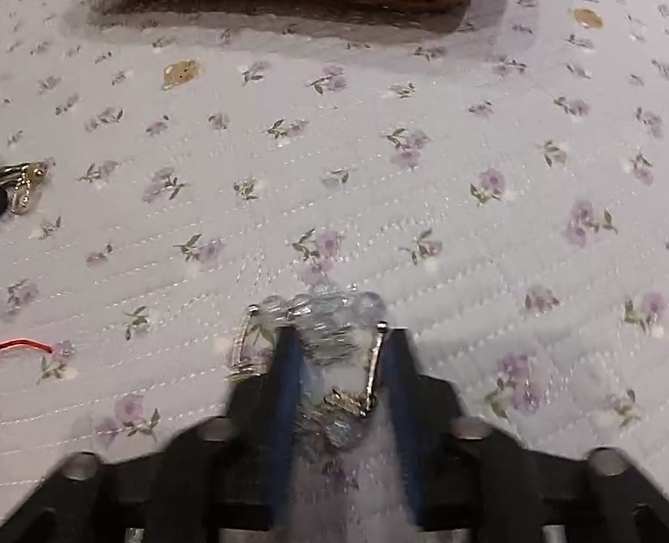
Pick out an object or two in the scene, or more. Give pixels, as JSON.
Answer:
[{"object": "clear bead bracelet", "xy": [322, 317]}]

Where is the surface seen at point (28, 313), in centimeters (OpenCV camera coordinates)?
(-11.0, 1.8, 13.8)

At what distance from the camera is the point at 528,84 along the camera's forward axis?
0.174m

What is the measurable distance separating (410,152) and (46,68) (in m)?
0.226

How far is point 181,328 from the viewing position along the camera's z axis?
134 mm

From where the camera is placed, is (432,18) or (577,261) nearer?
(577,261)

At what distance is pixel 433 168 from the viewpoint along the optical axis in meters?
0.155

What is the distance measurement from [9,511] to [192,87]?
189 mm

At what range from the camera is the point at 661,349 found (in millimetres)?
111

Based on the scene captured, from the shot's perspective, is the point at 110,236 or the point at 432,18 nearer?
the point at 110,236

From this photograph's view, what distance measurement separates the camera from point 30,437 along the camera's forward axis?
0.115 meters

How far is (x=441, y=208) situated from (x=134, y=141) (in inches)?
5.16

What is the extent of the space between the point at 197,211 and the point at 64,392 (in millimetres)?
78

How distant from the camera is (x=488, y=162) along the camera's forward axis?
0.506 ft

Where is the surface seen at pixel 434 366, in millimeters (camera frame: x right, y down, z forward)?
(27, 26, 120)

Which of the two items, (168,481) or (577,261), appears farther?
(577,261)

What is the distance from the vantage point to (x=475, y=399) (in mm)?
114

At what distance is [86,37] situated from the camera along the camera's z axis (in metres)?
0.233
